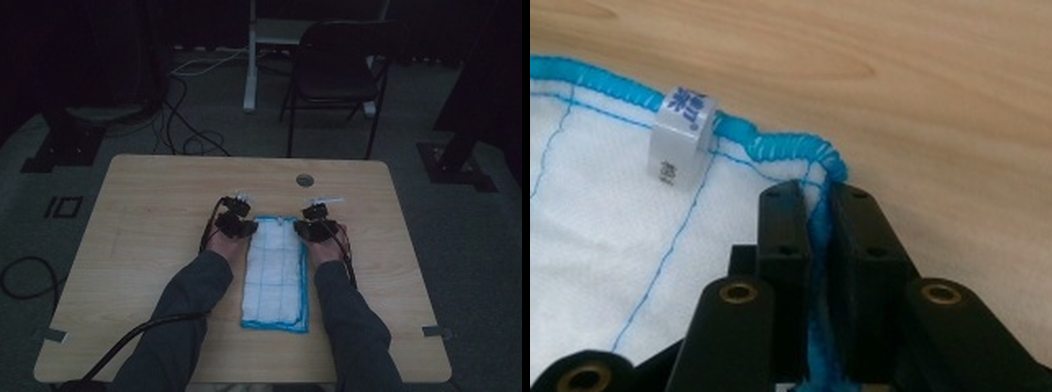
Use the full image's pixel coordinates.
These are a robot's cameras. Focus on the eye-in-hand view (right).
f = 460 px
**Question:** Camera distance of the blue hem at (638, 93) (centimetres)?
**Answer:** 12.2 cm

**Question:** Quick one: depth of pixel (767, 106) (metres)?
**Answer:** 0.142 m

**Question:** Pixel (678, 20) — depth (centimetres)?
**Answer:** 16.2 cm

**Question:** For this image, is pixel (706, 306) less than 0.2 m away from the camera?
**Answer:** Yes

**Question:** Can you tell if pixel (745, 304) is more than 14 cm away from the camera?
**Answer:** No

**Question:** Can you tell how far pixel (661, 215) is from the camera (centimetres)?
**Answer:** 10.7 cm

